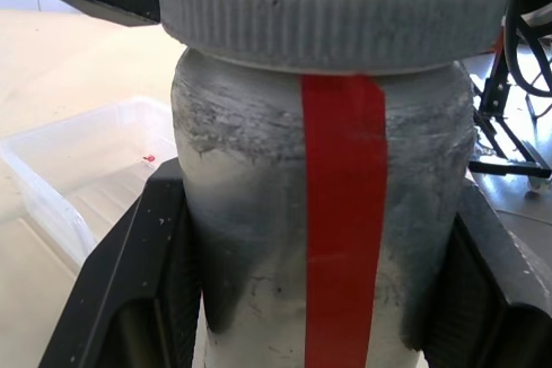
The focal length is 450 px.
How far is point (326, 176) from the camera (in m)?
0.057
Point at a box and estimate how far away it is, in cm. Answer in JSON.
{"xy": [89, 175], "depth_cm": 29.9}
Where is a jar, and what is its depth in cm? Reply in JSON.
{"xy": [320, 204], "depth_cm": 5.8}
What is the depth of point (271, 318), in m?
0.068
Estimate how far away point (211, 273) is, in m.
0.073
